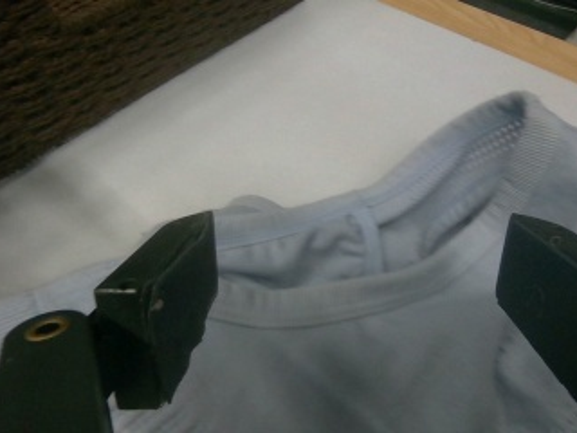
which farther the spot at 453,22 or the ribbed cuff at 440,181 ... The spot at 453,22.
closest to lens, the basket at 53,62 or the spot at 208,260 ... The spot at 208,260.
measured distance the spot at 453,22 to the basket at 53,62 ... 36.4 cm.
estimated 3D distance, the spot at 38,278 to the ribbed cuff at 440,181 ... 22.2 cm.
